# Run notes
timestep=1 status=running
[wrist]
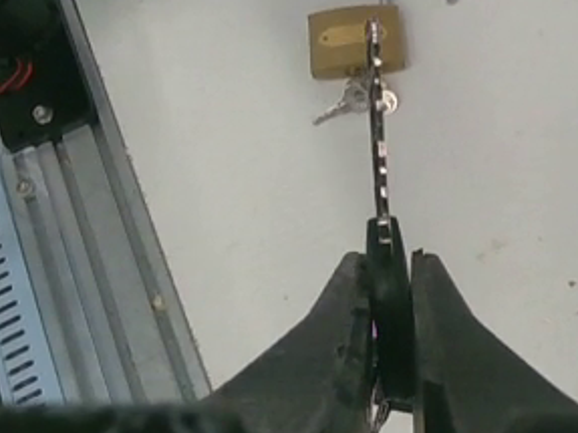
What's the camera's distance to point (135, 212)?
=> 56.5 cm
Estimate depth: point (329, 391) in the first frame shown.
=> 8.4 cm
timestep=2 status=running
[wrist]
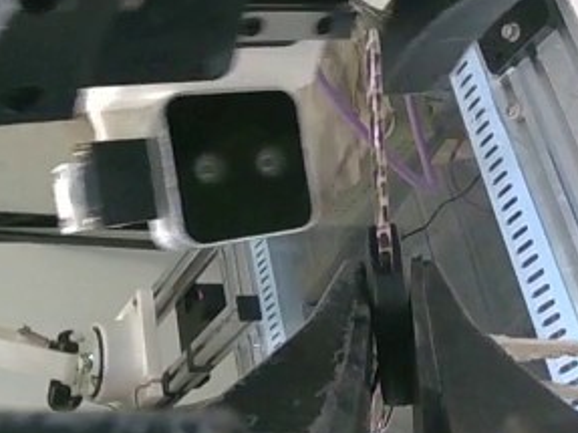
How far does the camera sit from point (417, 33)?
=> 18.1 cm
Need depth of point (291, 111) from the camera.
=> 22.6 cm
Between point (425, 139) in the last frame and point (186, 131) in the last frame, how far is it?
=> 44.4 cm
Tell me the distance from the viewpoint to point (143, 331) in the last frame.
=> 108.7 cm
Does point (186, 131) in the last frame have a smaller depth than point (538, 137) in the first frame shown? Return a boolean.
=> True
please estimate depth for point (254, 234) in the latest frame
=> 22.1 cm
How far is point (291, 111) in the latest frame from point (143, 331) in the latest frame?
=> 90.0 cm
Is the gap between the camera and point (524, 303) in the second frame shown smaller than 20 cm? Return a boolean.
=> False
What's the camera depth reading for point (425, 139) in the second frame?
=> 63.5 cm
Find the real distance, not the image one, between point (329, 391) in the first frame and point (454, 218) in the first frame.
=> 43.8 cm
